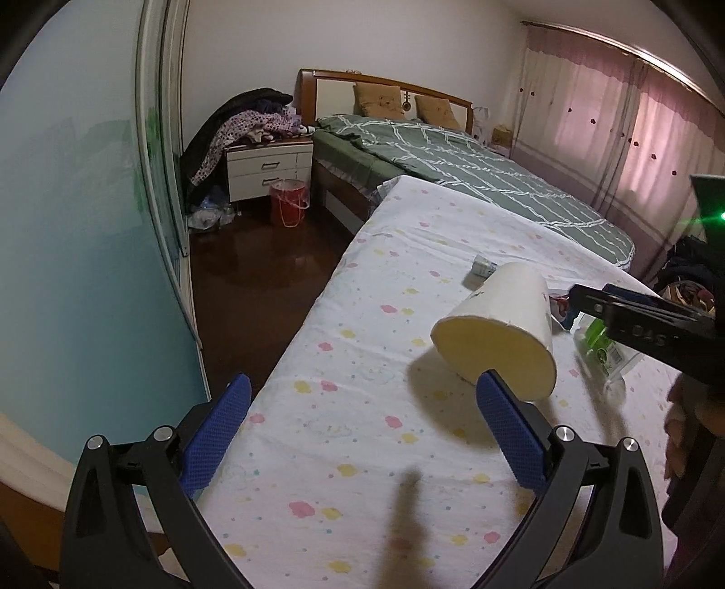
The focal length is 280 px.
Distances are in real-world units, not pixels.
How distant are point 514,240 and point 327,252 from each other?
1317 millimetres

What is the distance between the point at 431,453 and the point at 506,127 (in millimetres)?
3748

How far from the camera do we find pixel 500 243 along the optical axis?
0.303 meters

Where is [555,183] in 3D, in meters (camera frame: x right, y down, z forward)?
(2.159, -1.267, 2.323)

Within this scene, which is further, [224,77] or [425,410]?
[224,77]

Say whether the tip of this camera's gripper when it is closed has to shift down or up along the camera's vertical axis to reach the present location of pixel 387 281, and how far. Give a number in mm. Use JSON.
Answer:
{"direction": "up", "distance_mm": 49}

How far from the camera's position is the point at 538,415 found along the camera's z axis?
7.3 cm

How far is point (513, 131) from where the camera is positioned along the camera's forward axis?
255.0cm

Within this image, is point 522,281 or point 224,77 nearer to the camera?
point 522,281

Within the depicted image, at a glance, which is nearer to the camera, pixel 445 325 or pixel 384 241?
pixel 445 325

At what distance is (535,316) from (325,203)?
1.749 metres

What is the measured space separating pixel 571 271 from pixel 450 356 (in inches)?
10.66

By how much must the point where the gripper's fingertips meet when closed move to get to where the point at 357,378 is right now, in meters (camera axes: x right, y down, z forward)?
(-0.001, 0.011, 0.026)

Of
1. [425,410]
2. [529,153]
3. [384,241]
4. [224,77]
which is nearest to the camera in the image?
[425,410]

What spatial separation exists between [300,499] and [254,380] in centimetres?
93.2

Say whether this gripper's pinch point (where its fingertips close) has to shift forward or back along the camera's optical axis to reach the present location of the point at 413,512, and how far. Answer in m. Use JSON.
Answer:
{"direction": "back", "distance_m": 0.028}

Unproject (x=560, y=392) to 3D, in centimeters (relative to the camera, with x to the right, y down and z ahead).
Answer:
(15.2, 7.1, 16.2)

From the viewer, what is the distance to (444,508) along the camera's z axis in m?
0.105

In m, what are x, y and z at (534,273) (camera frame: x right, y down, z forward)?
(0.127, -0.018, 0.174)

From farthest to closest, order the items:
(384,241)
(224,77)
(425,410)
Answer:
(224,77) → (384,241) → (425,410)

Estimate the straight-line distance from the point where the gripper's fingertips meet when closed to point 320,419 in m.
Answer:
0.035

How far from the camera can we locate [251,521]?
8.9cm

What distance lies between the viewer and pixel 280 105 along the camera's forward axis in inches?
56.77

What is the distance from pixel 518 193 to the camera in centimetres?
124.4

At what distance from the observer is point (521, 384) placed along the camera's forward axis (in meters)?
0.140

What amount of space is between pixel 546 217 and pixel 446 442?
1312 millimetres

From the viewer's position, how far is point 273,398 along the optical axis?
139 mm
